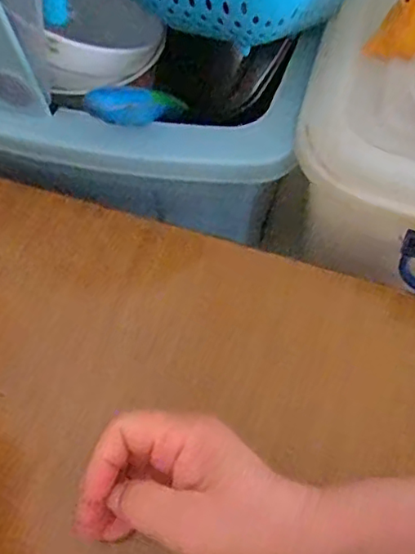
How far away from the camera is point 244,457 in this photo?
0.290 meters

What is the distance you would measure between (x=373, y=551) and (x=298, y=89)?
298 millimetres

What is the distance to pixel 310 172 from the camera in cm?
37.4

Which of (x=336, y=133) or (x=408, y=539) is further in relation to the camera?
(x=336, y=133)

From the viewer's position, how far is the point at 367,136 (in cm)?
36.3

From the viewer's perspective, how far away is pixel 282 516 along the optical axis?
278 mm

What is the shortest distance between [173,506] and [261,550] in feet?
0.150

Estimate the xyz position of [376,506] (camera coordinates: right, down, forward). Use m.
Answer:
(0.084, 0.114, 0.287)

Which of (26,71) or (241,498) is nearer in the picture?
(241,498)

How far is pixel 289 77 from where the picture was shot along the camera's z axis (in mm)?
425

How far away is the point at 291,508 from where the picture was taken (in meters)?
0.281

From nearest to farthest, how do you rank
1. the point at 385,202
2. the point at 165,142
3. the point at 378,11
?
the point at 385,202, the point at 165,142, the point at 378,11

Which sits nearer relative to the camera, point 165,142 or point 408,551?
point 408,551

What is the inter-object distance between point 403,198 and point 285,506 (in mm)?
191

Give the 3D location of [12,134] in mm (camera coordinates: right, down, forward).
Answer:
(-130, -95, 410)

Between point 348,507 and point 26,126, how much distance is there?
30.9cm

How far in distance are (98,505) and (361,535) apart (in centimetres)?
13.0

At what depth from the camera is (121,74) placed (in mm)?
421

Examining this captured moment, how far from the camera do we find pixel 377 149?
357 millimetres

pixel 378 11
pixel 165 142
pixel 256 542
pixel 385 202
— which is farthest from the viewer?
pixel 378 11

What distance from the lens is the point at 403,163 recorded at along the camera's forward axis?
348mm

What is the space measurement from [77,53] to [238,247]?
164 mm

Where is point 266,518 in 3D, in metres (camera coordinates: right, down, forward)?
(0.028, 0.114, 0.276)
